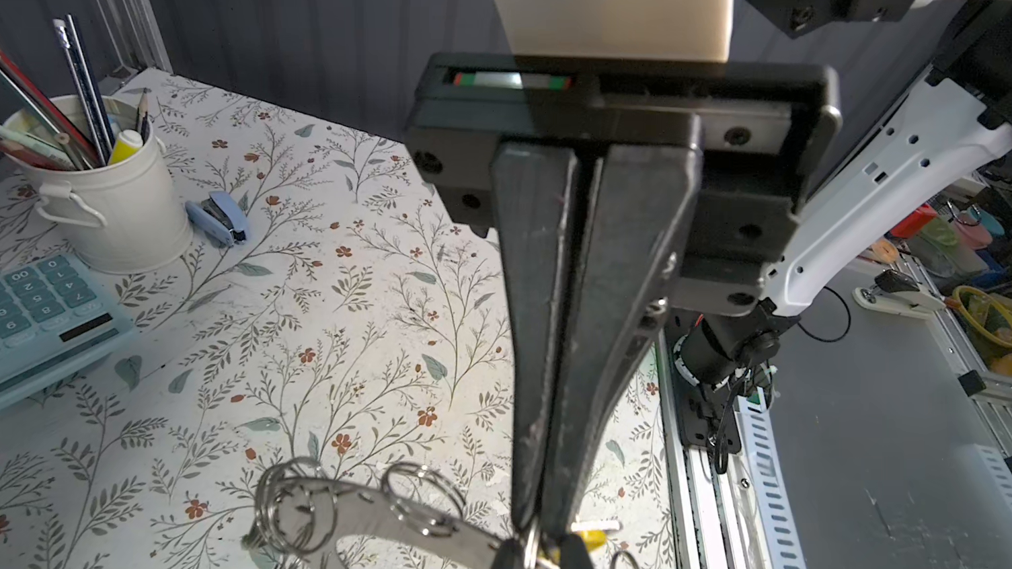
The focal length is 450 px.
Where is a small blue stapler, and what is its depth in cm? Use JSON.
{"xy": [217, 214], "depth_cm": 47.3}
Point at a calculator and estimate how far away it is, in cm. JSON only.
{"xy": [2, 337], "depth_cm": 34.9}
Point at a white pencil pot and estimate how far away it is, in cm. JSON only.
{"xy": [114, 208], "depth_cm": 37.6}
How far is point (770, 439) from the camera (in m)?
0.52
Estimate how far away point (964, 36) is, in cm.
30.7
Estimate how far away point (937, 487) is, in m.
0.55
